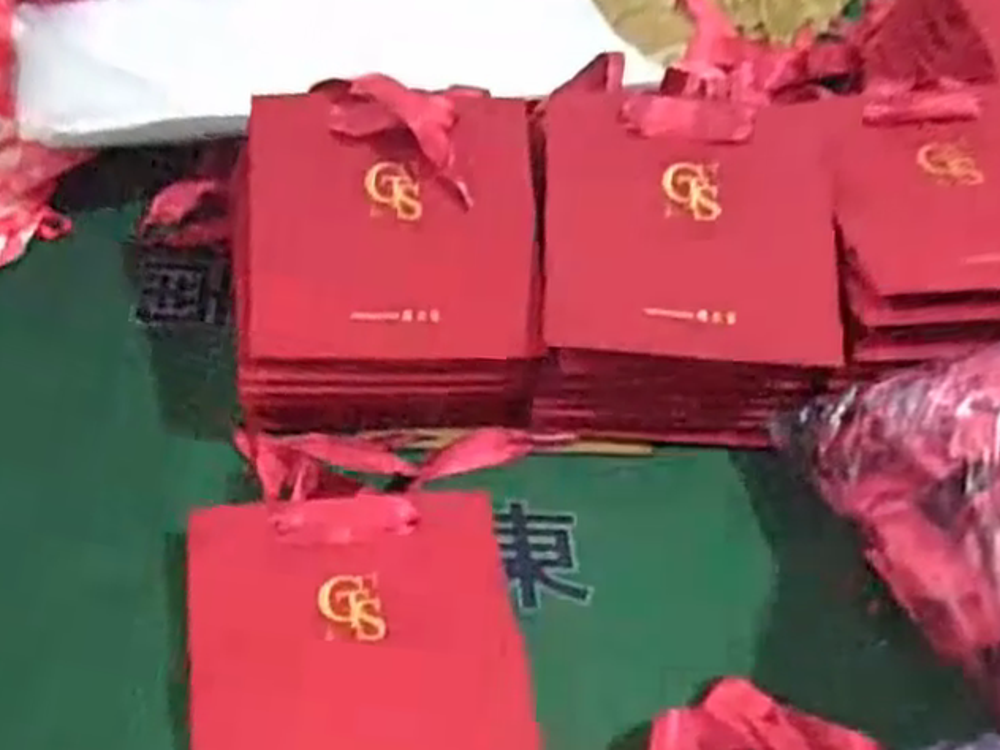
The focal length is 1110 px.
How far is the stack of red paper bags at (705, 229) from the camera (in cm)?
56.6
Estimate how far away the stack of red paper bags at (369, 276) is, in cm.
55.5
